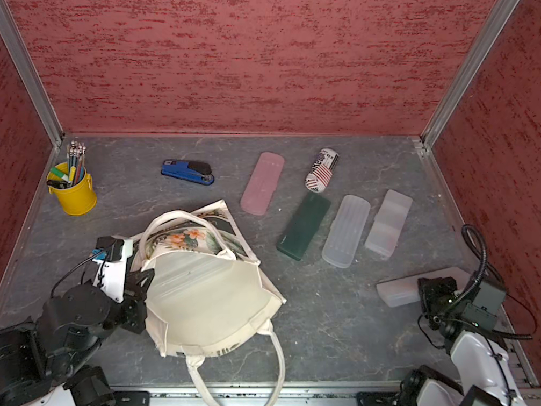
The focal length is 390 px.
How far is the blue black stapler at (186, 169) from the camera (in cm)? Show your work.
Actual size ≈ 15.8 cm
Endpoints: (159, 164), (212, 174)
Apparent size = √((212 − 159)² + (174 − 164)²) = 54 px
Distance = focal length × actual size ÷ apparent size = 390 × 15.8 ÷ 54 = 114.1 cm
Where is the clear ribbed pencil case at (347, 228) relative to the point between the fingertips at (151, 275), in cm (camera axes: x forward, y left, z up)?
34.8, -44.5, 3.1
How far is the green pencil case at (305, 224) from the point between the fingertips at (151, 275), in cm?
49.9
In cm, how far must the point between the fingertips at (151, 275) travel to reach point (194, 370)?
20.0
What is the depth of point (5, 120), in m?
0.98
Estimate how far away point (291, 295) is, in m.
0.92
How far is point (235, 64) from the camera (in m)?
1.05
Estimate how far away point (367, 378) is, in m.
0.80
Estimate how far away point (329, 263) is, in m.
0.96
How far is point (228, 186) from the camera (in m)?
1.11
